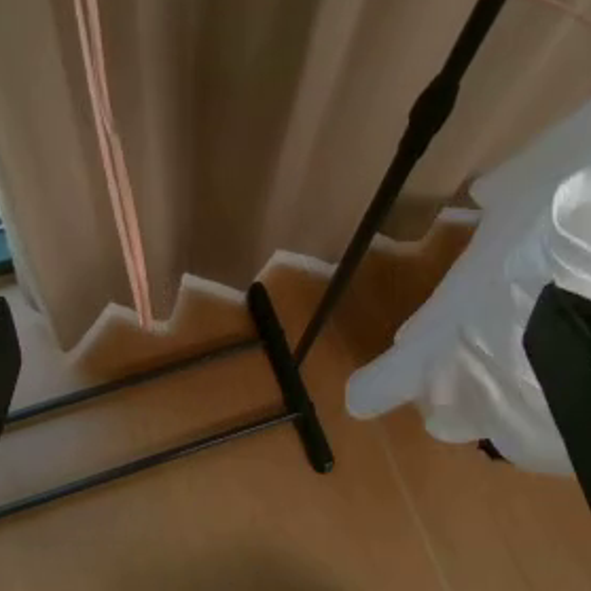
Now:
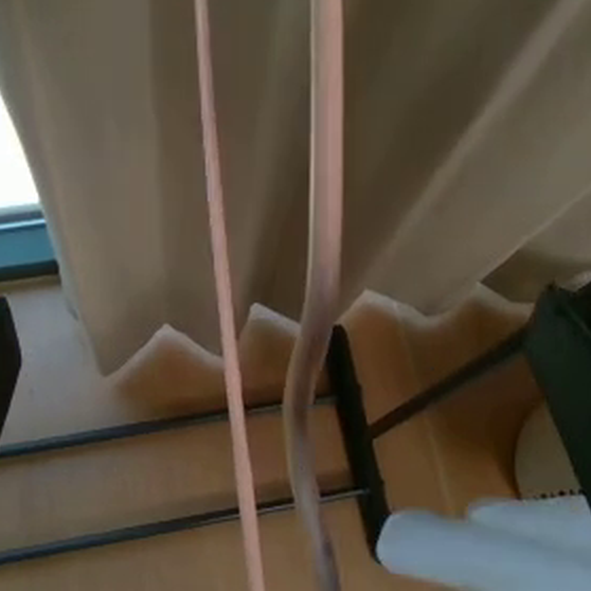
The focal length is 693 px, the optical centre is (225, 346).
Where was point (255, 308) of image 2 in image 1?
[185, 277]
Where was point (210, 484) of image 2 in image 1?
[167, 427]
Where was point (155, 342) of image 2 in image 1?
[105, 317]
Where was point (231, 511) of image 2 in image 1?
[189, 446]
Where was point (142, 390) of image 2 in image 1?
[100, 359]
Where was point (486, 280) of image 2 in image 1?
[374, 227]
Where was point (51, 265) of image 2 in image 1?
[5, 265]
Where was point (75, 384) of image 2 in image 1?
[40, 363]
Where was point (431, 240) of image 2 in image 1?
[314, 191]
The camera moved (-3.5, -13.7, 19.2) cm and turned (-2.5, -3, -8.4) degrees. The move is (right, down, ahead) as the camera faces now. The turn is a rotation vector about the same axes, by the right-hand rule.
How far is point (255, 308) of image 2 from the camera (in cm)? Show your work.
In image 1: (185, 277)
Lens distortion: small
Corrected for the turn = (185, 277) rotated by (2.5, 3, 8.4) degrees = (234, 244)
Shift in y = 244 - 308 = -64 px
Pixels from centre = 244 - 346 = -102 px
Depth = (focal length * move down - pixels from centre * move ahead) / shift = (693 * (-13.7) - (-102) * 19.2) / (-64) = (-9494.1 - (-1958.4)) / (-64) = -7535.7 / (-64) = 117.7 cm
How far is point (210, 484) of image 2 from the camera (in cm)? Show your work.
In image 1: (167, 427)
Lens distortion: small
Corrected for the turn = (167, 427) rotated by (2.5, 3, 8.4) degrees = (195, 390)
Shift in y = 390 - 484 = -94 px
Pixels from centre = 390 - 346 = 44 px
Depth = (focal length * move down - pixels from centre * move ahead) / shift = (693 * (-13.7) - 44 * 19.2) / (-94) = (-9494.1 - 844.8) / (-94) = -10338.9 / (-94) = 110.0 cm
